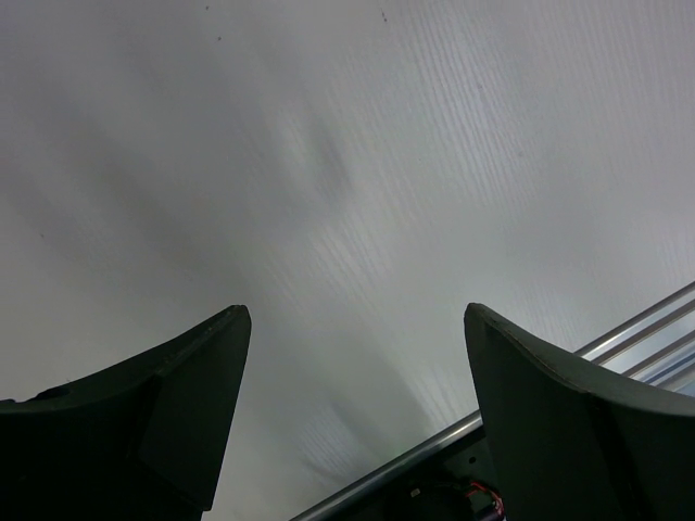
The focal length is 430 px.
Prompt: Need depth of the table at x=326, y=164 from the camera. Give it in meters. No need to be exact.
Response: 0.24 meters

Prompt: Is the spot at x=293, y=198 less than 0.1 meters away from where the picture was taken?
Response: no

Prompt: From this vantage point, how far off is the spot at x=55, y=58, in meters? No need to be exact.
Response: 0.20 meters

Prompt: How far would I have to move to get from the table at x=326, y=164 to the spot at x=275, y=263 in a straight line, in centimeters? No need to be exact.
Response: 7 centimeters

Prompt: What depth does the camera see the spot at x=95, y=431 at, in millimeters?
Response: 63 millimeters

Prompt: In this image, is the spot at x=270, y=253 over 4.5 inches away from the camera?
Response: yes

